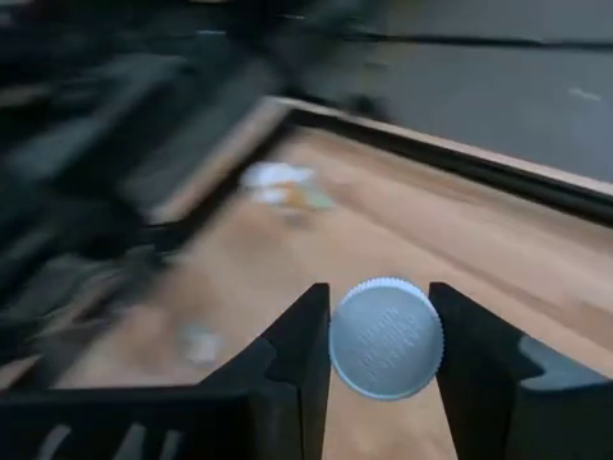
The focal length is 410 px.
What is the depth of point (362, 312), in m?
0.087
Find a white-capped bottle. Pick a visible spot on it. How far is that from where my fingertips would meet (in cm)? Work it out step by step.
Where the fingertips would meet: at (385, 299), depth ~ 10.9 cm
White-capped bottle: at (387, 341), depth ~ 8.6 cm
Forward = object depth - fingertip depth = 8.6 - 10.9 = -2.3 cm
Right of the fingertips ~ -0.2 cm
Down from the fingertips ~ 0.5 cm
Total distance = sqrt(forward**2 + right**2 + down**2) = sqrt((-2.3)**2 + (-0.2)**2 + 0.5**2) = 2.4 cm
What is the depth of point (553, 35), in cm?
190.0
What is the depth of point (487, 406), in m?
0.068
